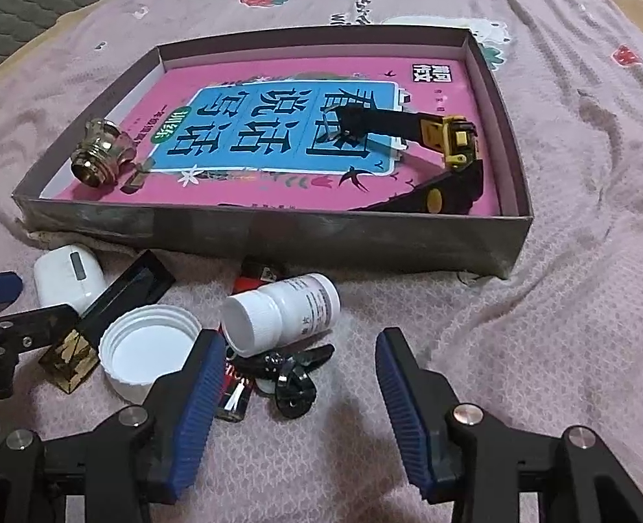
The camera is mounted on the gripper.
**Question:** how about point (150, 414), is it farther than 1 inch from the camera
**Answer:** yes

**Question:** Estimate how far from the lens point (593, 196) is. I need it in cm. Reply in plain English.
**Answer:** Along the camera's viewing axis, point (593, 196) is 20.5 centimeters out.

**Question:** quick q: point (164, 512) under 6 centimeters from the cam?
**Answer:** no

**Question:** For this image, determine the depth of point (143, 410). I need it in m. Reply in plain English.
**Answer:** Looking through the camera, point (143, 410) is about 0.077 meters away.

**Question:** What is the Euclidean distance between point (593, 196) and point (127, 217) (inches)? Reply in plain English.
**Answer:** distance from point (593, 196) to point (127, 217) is roughly 10.7 inches

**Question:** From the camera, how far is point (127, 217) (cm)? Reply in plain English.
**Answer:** Seen from the camera, point (127, 217) lies at a depth of 18.8 centimeters.

